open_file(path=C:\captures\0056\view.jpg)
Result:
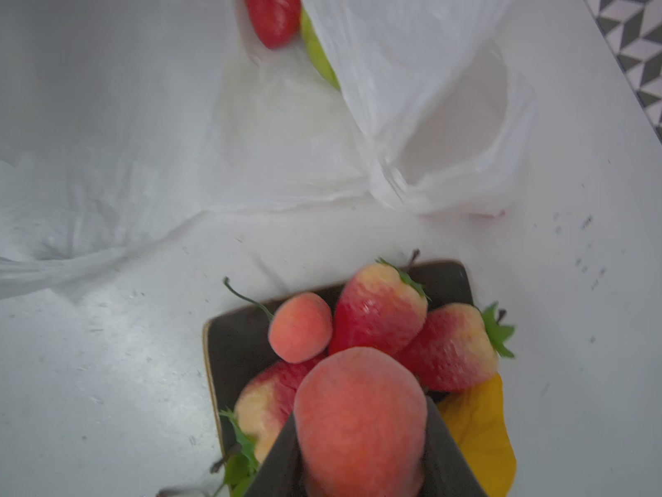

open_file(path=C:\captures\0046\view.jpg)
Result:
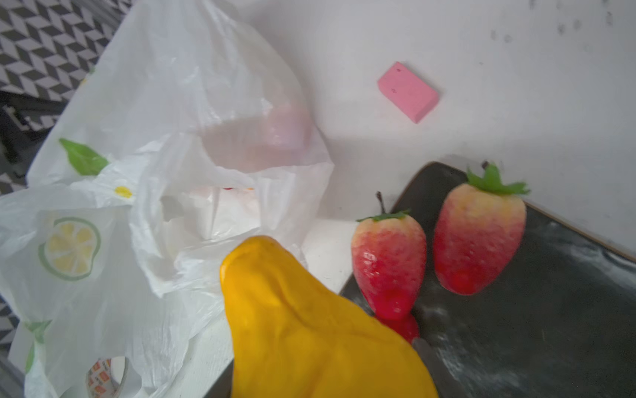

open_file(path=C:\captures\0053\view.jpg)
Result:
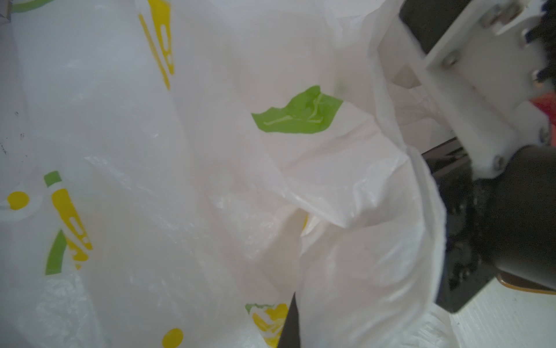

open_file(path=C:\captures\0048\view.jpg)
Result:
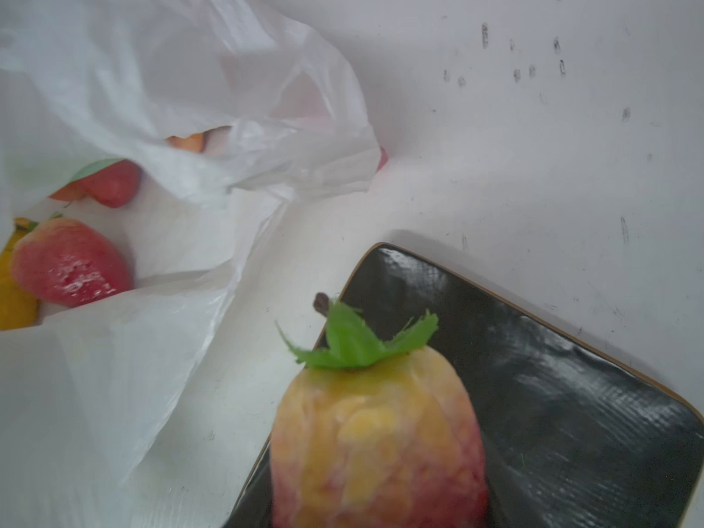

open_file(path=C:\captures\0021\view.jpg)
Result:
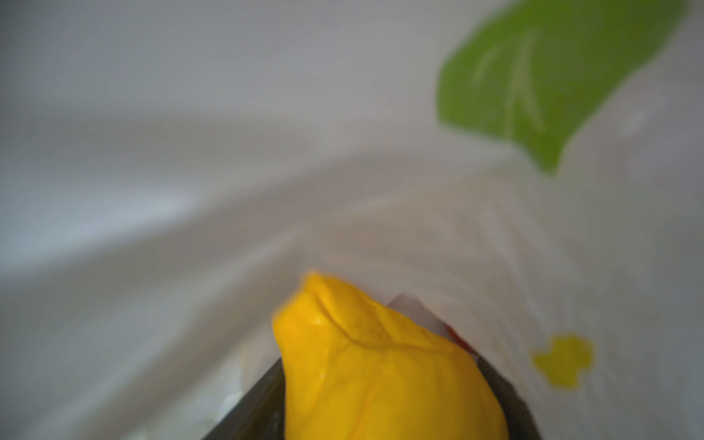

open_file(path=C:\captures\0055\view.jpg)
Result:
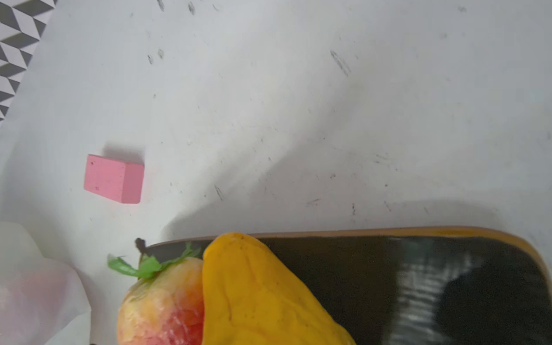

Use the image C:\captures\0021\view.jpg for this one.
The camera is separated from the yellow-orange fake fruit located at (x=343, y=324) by 69 mm.
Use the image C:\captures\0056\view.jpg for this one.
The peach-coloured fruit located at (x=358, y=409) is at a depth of 71 mm.
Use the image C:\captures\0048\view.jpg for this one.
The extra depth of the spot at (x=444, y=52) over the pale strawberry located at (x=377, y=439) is 177 mm.
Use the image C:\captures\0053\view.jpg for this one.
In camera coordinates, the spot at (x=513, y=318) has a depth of 186 mm.
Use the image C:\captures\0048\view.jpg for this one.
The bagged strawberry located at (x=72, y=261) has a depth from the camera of 225 mm.
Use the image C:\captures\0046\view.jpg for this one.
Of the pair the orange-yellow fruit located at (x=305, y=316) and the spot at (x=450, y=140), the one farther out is the spot at (x=450, y=140).
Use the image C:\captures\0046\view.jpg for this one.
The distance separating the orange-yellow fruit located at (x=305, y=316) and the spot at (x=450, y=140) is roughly 223 mm.
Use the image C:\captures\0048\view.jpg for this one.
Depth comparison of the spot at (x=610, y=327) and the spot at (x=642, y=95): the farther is the spot at (x=642, y=95).
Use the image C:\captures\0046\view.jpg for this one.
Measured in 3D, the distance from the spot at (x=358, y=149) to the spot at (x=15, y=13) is 766 mm.
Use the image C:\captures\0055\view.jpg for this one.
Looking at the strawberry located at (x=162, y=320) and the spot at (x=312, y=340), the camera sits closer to the spot at (x=312, y=340).
